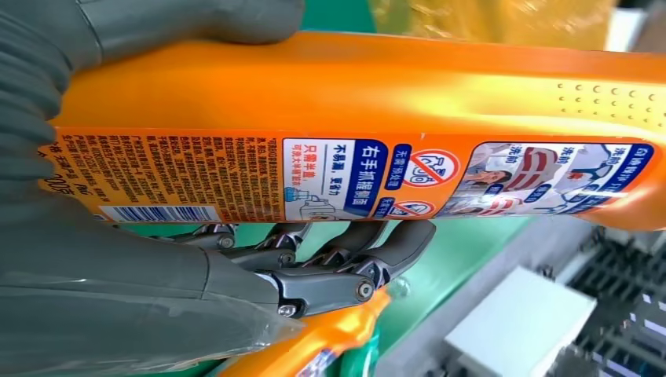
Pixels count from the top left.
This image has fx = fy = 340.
The distance between the lens and the point at column 440, row 114 is 3.8 inches.
